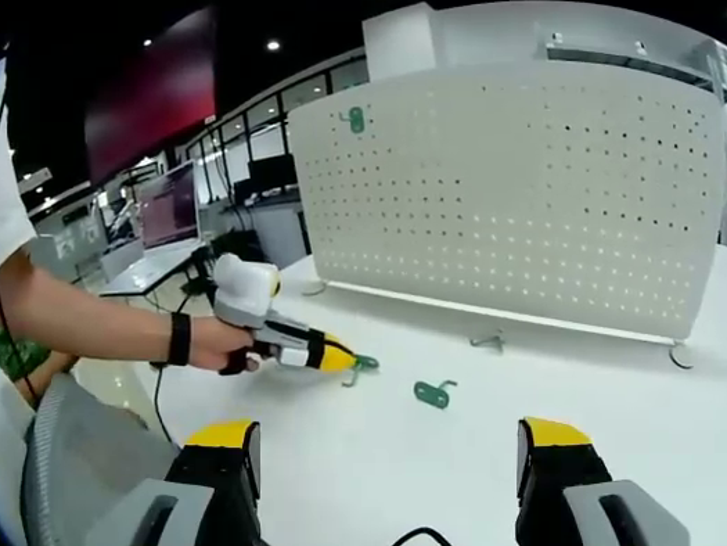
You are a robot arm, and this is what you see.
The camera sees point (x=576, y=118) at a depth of 9.6 in.
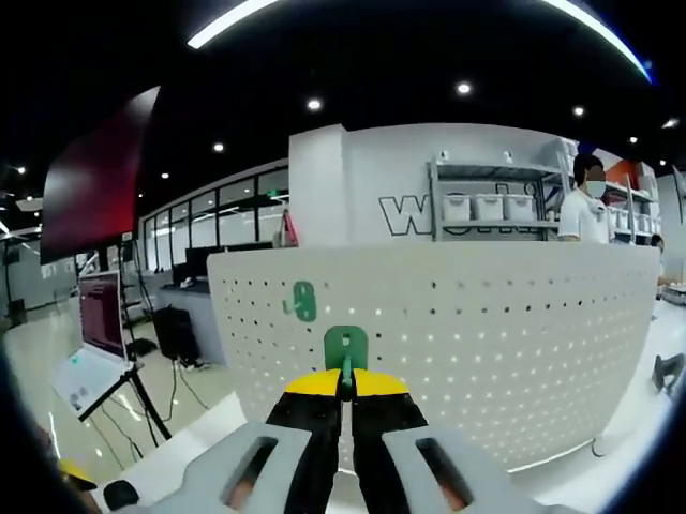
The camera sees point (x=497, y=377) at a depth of 7.1 in.
